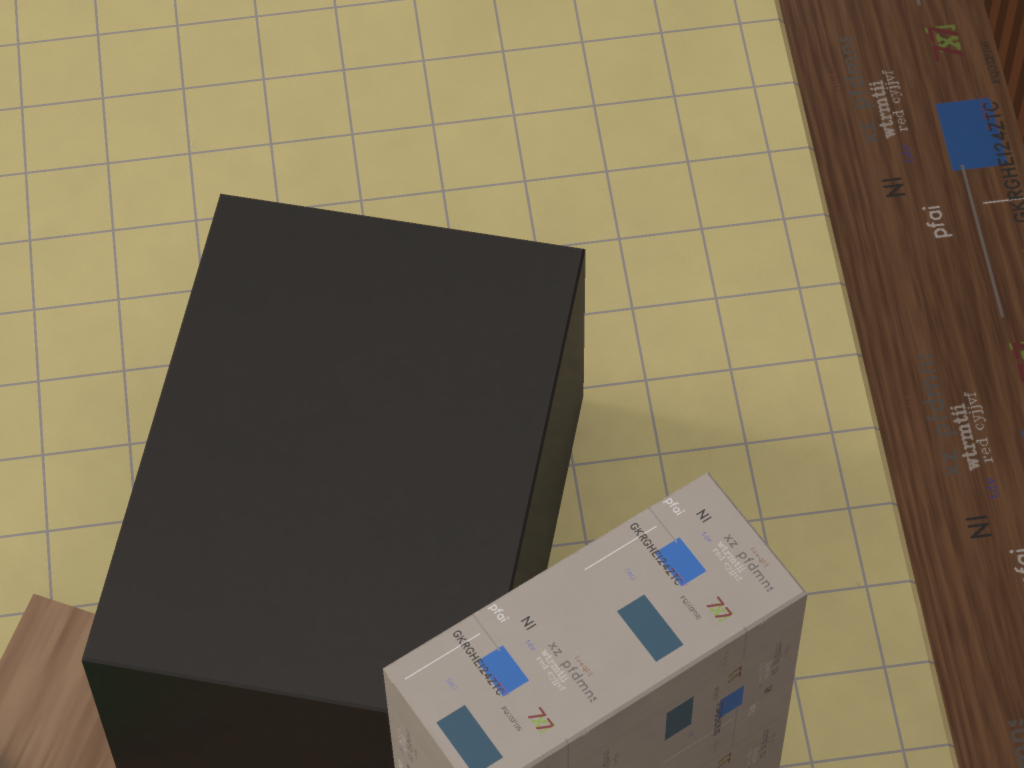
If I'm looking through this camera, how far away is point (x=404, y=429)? 82.6 cm.
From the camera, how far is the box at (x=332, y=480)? 81.8 cm.
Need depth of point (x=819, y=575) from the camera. 89.9 cm.
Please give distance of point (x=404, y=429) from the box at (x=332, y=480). 2.6 cm.
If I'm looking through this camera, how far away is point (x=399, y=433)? 82.5 cm.
